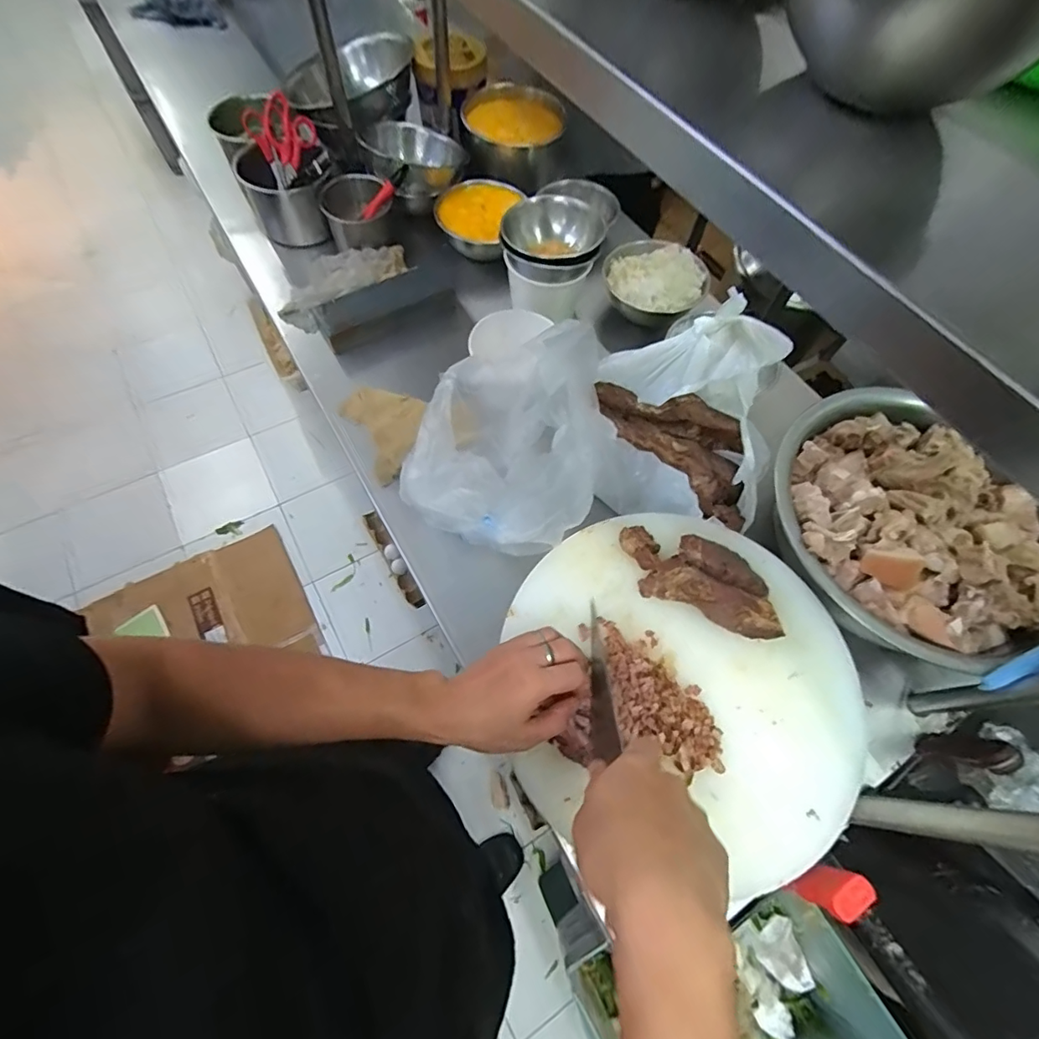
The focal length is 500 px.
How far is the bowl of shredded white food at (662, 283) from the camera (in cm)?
82.3
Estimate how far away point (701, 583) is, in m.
0.508
